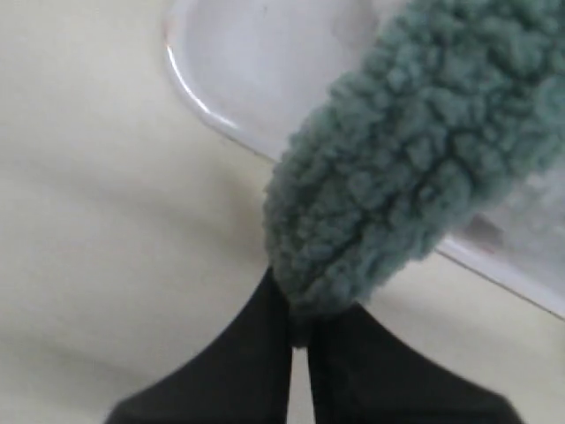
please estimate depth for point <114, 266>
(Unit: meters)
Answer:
Somewhere near 0.149 meters.
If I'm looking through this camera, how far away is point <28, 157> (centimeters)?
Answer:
Point <28, 157> sits about 14.3 centimeters away.
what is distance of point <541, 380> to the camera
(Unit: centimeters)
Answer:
I'd estimate 17.8 centimeters.
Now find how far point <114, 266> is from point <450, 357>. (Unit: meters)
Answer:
Straight line: 0.131 meters.
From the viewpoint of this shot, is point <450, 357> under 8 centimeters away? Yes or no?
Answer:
No
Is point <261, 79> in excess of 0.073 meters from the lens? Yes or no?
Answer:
Yes
